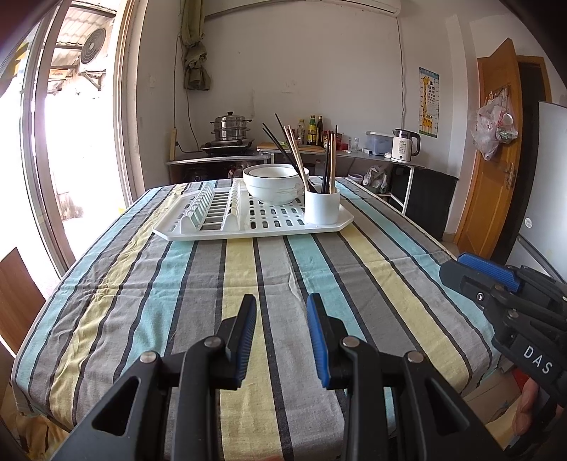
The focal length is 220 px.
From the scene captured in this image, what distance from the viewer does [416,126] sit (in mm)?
1464

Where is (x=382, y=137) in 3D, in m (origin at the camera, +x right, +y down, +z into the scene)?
(0.778, -0.803, 1.380)

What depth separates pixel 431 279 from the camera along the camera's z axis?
27.5 cm

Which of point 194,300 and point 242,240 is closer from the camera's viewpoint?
point 194,300

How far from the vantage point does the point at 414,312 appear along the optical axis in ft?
0.734

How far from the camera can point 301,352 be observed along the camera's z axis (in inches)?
7.38

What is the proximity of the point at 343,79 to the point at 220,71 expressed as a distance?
1013mm

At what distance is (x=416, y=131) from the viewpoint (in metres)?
1.489

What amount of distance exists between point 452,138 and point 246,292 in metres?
2.332

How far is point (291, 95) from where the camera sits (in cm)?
145.7

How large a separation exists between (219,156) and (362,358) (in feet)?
4.594

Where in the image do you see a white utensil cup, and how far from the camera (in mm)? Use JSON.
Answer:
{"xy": [321, 207], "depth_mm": 382}

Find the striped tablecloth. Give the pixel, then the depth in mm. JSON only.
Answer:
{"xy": [248, 284], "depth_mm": 271}

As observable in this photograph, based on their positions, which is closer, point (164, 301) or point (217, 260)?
point (164, 301)

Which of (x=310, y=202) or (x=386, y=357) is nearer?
(x=386, y=357)

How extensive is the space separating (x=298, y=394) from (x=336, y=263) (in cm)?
20.2

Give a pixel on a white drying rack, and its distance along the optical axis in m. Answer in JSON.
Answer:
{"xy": [248, 227], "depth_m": 0.392}

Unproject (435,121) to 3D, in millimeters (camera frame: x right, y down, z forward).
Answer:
(1449, -1142, 1406)

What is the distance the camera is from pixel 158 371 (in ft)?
0.200

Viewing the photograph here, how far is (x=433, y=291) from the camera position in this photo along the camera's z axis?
0.254 m
